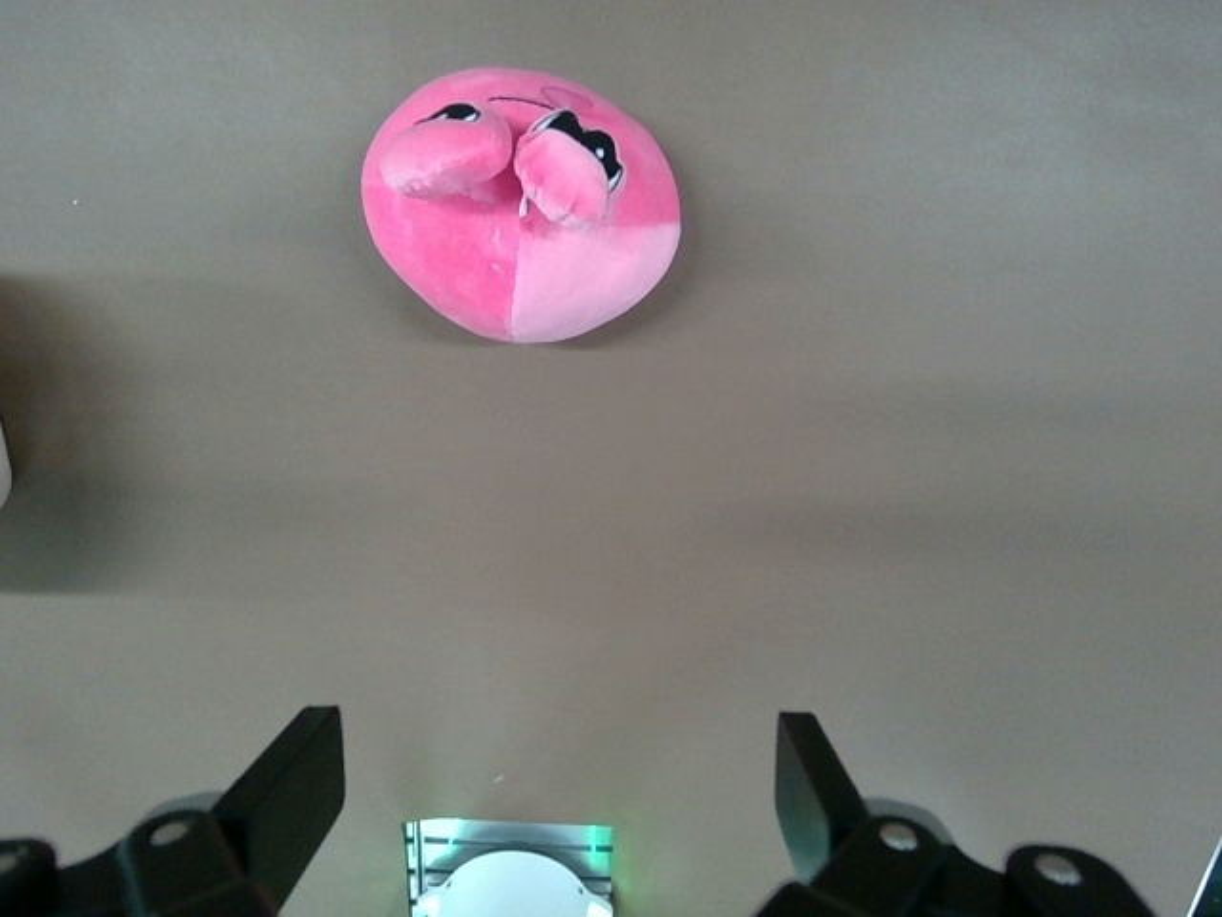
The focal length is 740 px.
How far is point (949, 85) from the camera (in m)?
0.484
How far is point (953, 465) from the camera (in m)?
0.573
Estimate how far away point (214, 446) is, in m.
0.569
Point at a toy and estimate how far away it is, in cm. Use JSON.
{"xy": [524, 201], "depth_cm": 36.8}
